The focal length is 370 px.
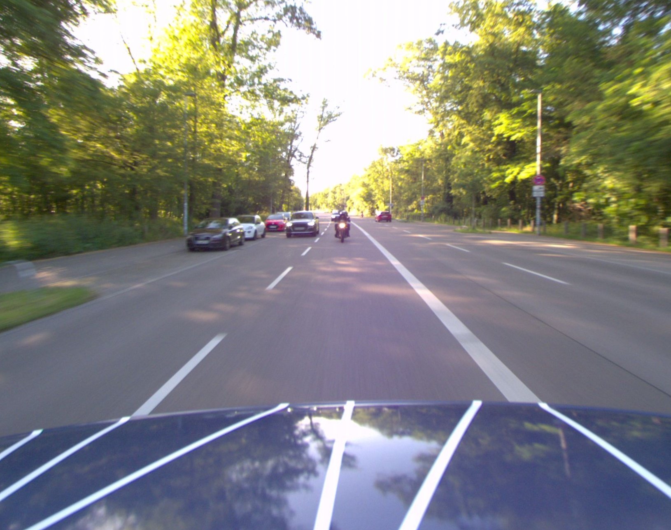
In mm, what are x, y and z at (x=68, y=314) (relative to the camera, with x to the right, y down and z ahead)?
(-4621, 802, 6890)

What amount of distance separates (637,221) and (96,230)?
2382 cm

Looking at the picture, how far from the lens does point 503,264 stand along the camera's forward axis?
10673 millimetres

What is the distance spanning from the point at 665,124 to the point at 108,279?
1742 centimetres

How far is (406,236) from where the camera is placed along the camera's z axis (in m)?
21.4

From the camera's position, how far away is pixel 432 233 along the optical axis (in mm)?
23378

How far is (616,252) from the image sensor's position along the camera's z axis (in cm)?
1309

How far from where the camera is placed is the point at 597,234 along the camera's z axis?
19217 millimetres

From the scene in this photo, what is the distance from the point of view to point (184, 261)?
13931 millimetres

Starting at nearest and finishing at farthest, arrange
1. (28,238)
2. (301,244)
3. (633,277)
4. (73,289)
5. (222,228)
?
(633,277) < (73,289) < (28,238) < (222,228) < (301,244)

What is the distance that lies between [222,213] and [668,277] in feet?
102

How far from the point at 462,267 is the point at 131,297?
8.05 metres

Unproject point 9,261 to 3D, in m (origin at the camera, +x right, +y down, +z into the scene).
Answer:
(-9.49, -0.19, 11.46)

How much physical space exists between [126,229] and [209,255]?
197 inches

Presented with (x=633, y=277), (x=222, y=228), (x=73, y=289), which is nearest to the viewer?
(x=633, y=277)

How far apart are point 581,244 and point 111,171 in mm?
23487

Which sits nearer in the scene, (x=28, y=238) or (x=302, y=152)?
(x=28, y=238)

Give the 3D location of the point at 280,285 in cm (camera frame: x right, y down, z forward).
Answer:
(-127, 43, 895)

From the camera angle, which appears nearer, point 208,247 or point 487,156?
point 208,247

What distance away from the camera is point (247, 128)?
89.3ft

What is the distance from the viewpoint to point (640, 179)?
14823 mm

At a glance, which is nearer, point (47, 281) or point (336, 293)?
point (336, 293)

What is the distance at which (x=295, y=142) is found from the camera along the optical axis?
69.3 meters
